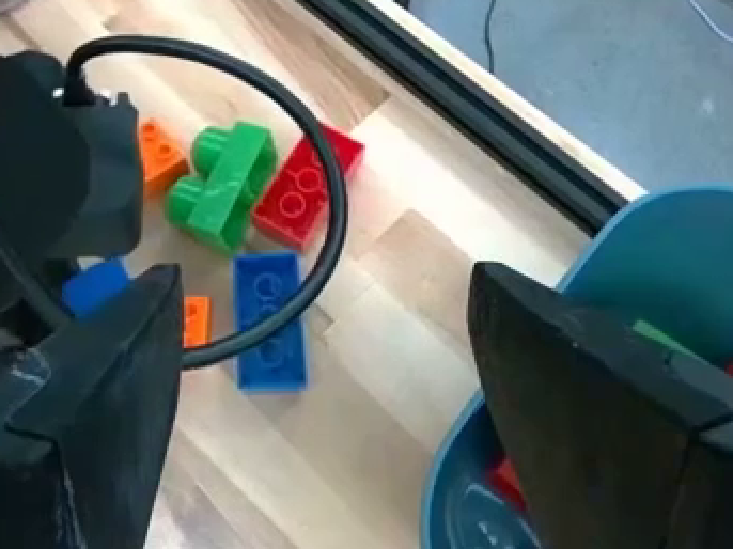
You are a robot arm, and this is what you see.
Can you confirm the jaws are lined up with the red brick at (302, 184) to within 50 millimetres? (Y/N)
N
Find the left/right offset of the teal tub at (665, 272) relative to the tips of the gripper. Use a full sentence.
Laterally, the teal tub at (665, 272) lies away from the gripper tips by 149 millimetres to the right.
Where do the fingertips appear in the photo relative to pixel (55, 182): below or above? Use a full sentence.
The fingertips appear below pixel (55, 182) in the photo.
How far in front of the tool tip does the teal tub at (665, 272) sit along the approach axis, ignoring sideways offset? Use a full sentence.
The along-axis distance from the fingertips to the teal tub at (665, 272) works out to 158 millimetres.
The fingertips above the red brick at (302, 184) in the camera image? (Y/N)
N.
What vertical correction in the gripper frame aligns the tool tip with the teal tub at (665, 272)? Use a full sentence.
For the arm to point straight at the teal tub at (665, 272), its up/down shift in gripper coordinates is 80 millimetres down.
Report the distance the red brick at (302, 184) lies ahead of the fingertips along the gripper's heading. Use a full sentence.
Looking down the gripper's axis, the fingertips are behind the red brick at (302, 184) by 243 millimetres.
